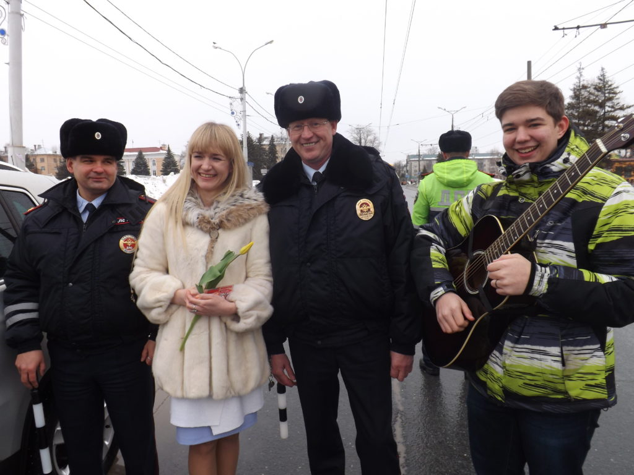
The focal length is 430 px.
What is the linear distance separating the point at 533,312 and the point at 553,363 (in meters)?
0.20

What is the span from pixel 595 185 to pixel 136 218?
2.20 meters

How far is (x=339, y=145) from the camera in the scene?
235 cm

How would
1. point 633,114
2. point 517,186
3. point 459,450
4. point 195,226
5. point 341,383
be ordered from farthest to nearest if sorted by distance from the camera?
point 341,383, point 459,450, point 195,226, point 517,186, point 633,114

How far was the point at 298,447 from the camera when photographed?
3152 millimetres

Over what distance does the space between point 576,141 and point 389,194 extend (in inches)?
34.8

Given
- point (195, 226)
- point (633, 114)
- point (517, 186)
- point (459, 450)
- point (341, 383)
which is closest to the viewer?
point (633, 114)

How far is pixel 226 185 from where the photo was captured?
94.0 inches

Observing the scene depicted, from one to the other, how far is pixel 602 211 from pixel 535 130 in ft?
1.32

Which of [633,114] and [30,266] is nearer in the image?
[633,114]

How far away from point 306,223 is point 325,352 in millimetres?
697

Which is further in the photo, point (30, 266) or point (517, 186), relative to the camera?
point (30, 266)

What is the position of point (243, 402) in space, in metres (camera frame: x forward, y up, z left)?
(2.28, -0.88, 0.39)

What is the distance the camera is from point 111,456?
290 centimetres

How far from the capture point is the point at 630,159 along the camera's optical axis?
25438 mm

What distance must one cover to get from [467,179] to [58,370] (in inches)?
147

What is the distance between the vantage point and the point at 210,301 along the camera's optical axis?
2.02 m

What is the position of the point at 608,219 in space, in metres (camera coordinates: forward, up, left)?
(1.53, 0.06, -1.05)

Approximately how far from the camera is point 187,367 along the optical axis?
2.10 meters

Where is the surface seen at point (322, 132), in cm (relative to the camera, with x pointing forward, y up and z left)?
(234, 58, -3)

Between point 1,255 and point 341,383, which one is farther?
point 341,383

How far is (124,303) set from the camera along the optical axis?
88.5 inches

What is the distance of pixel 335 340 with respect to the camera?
2.24 metres
